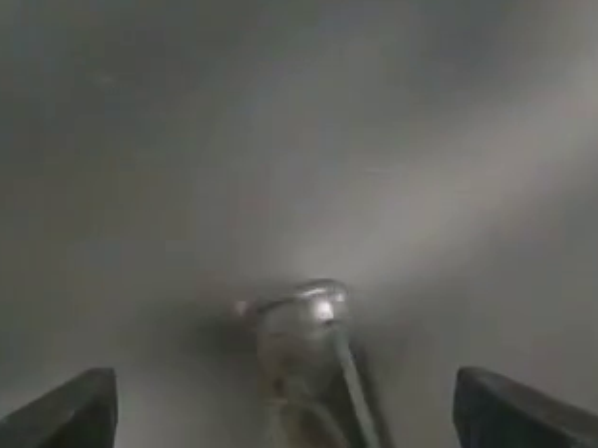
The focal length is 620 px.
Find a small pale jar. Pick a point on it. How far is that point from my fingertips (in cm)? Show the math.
Where the fingertips would meet: at (289, 393), depth ≈ 11.0 cm
Small pale jar: at (317, 393), depth ≈ 24.7 cm
Forward = object depth - fingertip depth = 24.7 - 11.0 = 13.7 cm
Right of the fingertips ≈ 2.4 cm
Down from the fingertips ≈ 2.4 cm
Straight-line distance = √(forward² + right² + down²) = √(13.7² + 2.4² + 2.4²) = 14.1 cm
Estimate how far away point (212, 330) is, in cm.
24.6
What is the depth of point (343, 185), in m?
0.25
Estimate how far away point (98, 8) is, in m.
0.24
